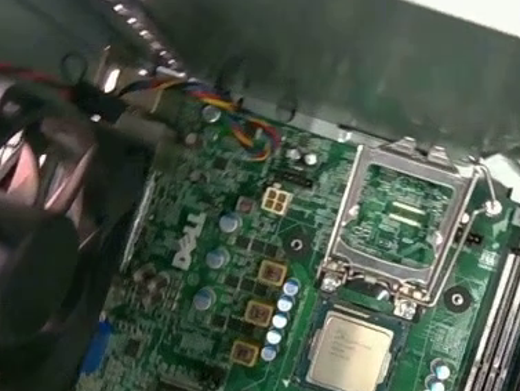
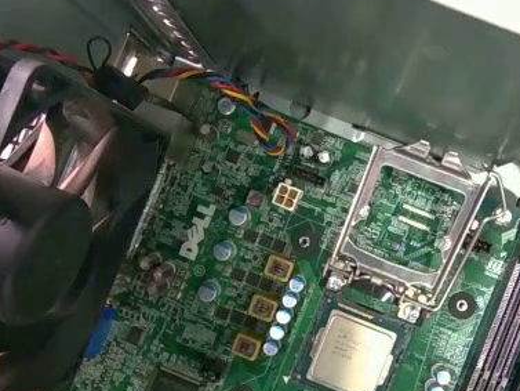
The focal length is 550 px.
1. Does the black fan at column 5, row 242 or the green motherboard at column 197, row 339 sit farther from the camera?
The green motherboard, it's more distant.
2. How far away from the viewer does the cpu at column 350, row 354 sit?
Roughly 232mm.
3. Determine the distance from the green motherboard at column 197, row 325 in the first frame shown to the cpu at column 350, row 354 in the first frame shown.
It comes to 69mm.
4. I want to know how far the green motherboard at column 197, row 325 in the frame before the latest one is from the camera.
I'd estimate 247mm.
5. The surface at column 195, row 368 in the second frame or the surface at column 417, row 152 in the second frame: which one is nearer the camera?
Going with the surface at column 417, row 152 in the second frame.
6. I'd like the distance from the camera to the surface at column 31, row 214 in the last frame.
Depth: 143mm.
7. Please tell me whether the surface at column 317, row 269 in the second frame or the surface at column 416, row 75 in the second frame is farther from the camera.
The surface at column 317, row 269 in the second frame is deeper.
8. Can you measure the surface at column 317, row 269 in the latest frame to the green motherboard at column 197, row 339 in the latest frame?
About 62mm apart.
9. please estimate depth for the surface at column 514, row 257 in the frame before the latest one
225mm, roughly.
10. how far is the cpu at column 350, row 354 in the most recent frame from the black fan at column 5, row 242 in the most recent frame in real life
Roughly 149mm in a straight line.
